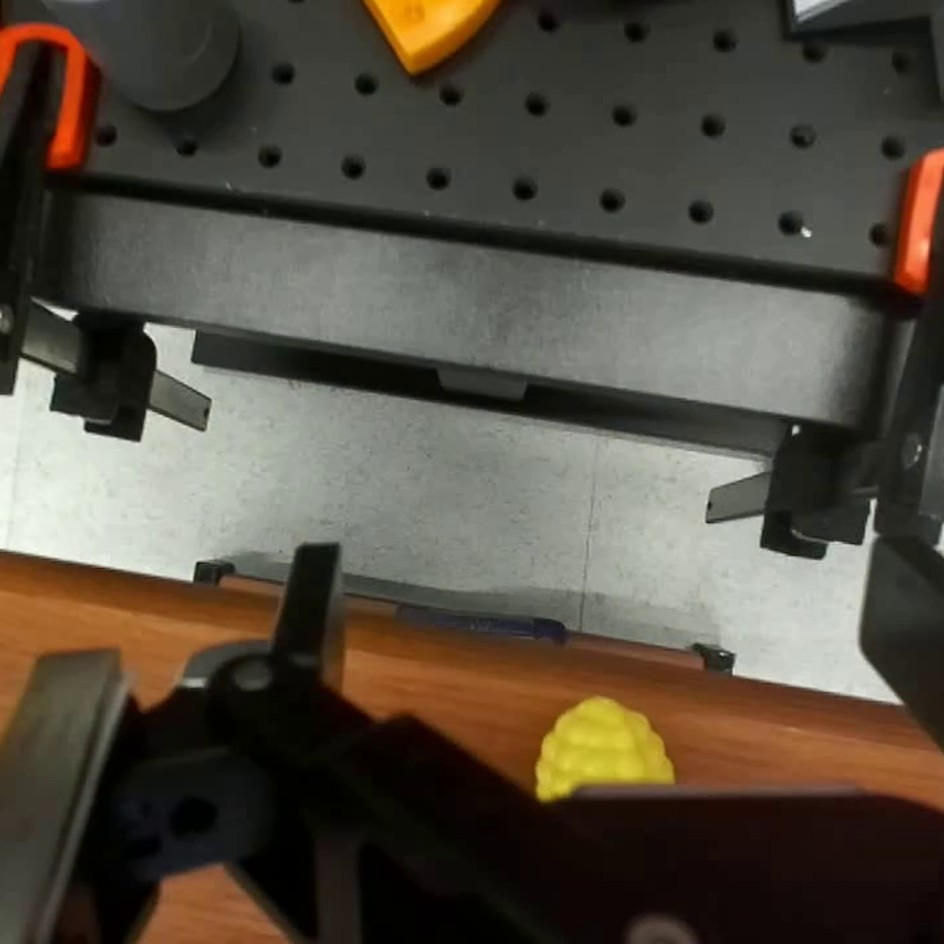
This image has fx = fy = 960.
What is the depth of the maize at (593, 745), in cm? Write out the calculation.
Actual size ≈ 2.8 cm
Edges: (539, 753), (660, 736)
Size in pixels = √((660 − 539)² + (753 − 736)²) = 122 px
Depth = focal length × actual size ÷ size in pixels = 960 × 2.8 ÷ 122 = 22.0 cm
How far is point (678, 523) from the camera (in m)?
1.017
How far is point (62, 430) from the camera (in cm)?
103.2
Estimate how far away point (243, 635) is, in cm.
24.6
